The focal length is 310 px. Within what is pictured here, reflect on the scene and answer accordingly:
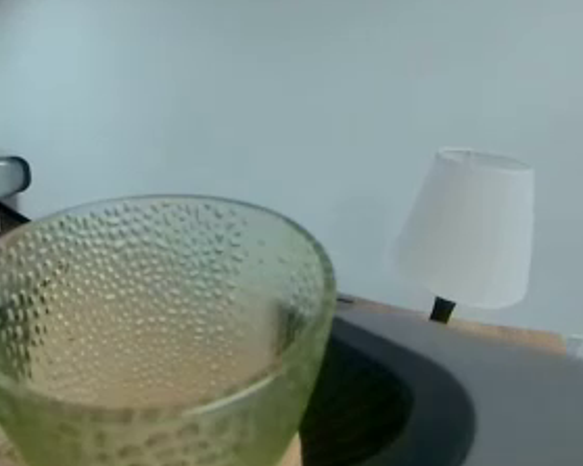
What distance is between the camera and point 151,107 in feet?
3.932

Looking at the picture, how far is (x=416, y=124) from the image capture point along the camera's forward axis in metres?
0.961

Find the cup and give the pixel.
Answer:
(151, 354)

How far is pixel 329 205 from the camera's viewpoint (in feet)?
3.766

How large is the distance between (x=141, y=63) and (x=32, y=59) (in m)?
0.977

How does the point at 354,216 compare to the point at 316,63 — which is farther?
the point at 354,216

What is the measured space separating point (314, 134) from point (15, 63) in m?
2.014

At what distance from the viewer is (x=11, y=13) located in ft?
3.910

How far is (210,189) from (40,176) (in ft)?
4.285

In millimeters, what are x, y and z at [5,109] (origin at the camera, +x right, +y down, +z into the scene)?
(-1981, -799, 1499)

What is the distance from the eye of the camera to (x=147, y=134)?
125.6 cm

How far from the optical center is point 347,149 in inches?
41.48

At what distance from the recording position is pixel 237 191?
123.6 centimetres

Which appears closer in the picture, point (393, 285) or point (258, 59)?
point (258, 59)

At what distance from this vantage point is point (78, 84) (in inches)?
49.49

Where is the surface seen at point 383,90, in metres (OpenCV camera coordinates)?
(0.297, -0.399, 0.945)

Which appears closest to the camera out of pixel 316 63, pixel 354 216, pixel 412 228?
pixel 412 228

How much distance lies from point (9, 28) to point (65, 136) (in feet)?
3.439
